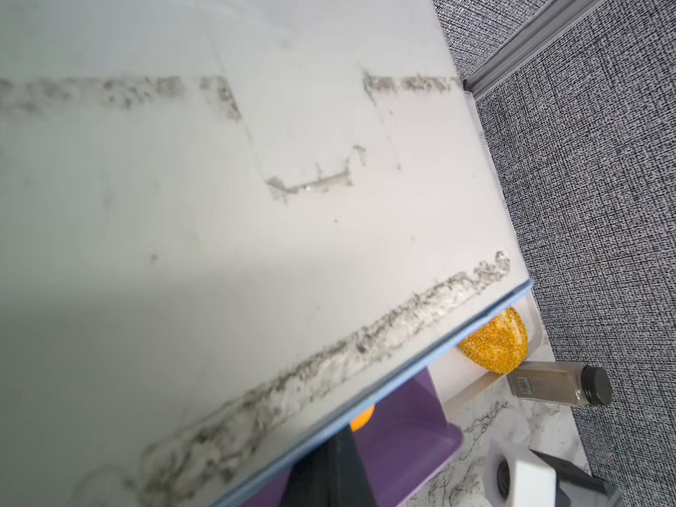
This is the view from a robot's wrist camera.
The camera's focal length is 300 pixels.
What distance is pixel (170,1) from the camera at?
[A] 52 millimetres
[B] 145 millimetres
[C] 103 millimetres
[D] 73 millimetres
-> [D]
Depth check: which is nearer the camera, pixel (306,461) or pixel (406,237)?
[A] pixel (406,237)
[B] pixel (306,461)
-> [B]
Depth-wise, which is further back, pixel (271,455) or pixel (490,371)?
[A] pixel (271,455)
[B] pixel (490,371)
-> [B]
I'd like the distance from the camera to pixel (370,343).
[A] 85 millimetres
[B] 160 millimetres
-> [A]
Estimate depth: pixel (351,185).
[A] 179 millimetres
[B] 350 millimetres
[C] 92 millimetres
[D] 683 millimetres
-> [C]
